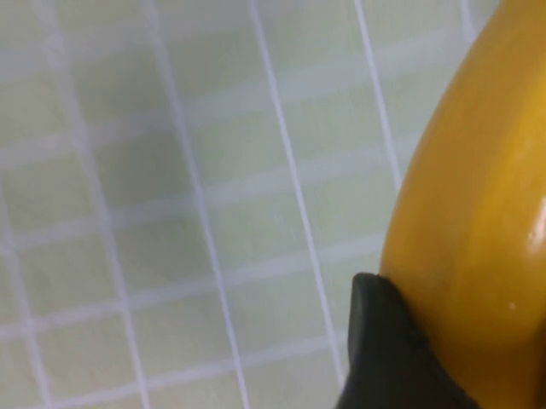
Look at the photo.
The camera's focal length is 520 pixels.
[request] Which is nearer to us in this shot, the spot at pixel (486,294) or the spot at pixel (150,329)?
[reply] spot at pixel (486,294)
[request] How far into the scene is the spot at pixel (366,338), counting from the camera, in cm? A rough figure will do. Number only.
[reply] 8
[request] Any idea how far the spot at pixel (203,164) is from the spot at pixel (121,386), in cm? A rough figure will do. Number only.
[reply] 13
[request] depth from camera for the spot at pixel (121,386)
(Unit: cm) A rough figure will do. Number only.
[reply] 28
[request] Find the depth of the spot at pixel (322,133). (Unit: cm) A rough figure will do. Number only.
[reply] 28
